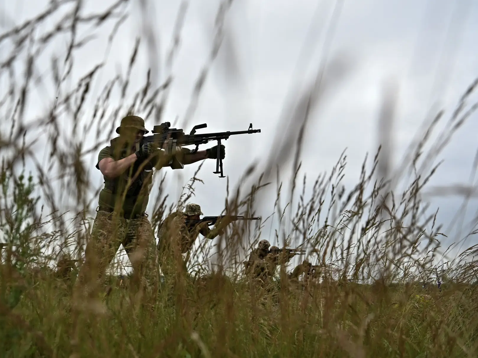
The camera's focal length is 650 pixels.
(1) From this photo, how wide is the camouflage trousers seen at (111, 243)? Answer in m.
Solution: My estimate is 0.503 meters.
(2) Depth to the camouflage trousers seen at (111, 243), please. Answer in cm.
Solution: Roughly 460.0 centimeters.
